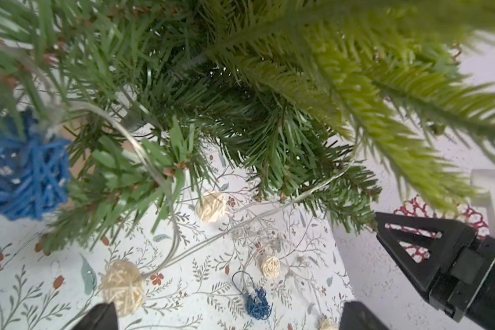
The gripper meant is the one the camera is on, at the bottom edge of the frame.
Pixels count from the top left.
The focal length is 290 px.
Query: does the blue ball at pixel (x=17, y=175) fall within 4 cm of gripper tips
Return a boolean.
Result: false
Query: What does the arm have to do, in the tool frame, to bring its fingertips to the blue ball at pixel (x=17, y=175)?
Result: 6.2 cm to the left, 4.4 cm up, 1.0 cm forward
